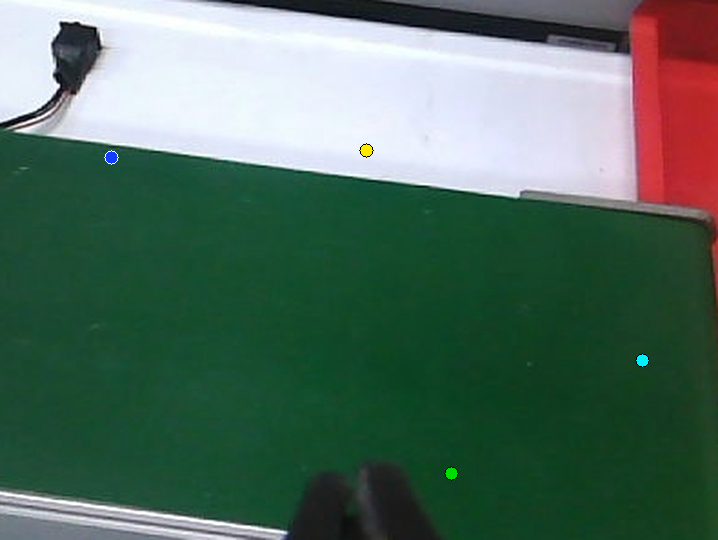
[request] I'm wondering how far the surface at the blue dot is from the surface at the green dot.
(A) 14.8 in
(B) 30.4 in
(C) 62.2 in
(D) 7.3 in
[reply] D
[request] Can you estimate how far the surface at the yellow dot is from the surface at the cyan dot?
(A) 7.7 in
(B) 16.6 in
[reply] A
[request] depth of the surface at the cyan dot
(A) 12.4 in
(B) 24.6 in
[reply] A
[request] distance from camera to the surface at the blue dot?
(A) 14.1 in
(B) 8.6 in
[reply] A
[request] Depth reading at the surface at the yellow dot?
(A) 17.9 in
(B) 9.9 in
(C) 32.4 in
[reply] A
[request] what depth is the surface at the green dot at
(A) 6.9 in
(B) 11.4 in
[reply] B
